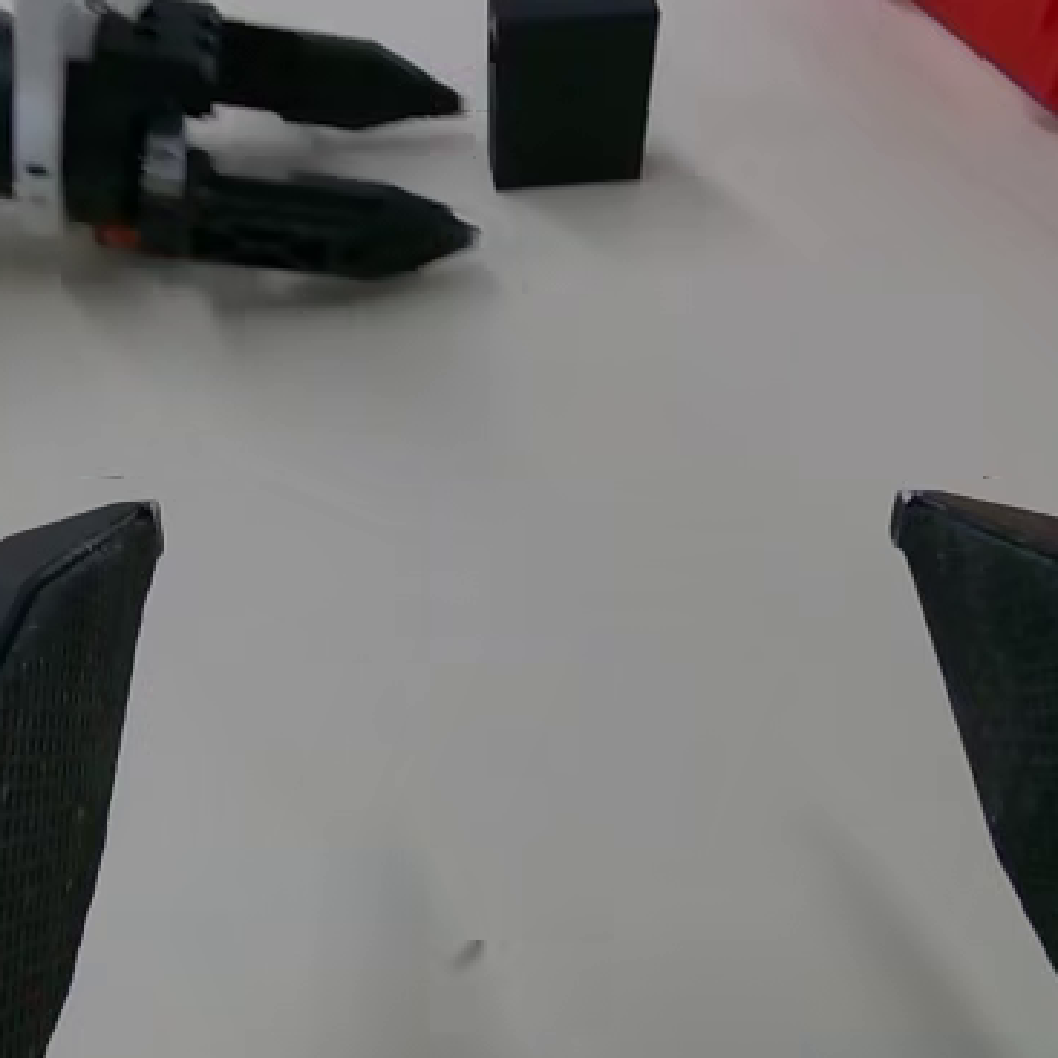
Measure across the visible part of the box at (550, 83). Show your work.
True size ~ 4.6 cm
Edge pixels: (488, 83), (650, 83)
Apparent size = 650 - 488 = 162 px
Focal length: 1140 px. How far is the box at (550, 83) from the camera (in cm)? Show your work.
Distance = focal length * true size / apparent size = 1140 * 4.6 / 162 = 32.4 cm
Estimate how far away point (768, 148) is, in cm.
36.2
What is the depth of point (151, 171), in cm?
28.7
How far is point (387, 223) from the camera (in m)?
0.299
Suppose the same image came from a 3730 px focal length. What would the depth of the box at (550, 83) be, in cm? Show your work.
Distance = focal length * true size / apparent size = 3730 * 4.6 / 162 = 105.9 cm
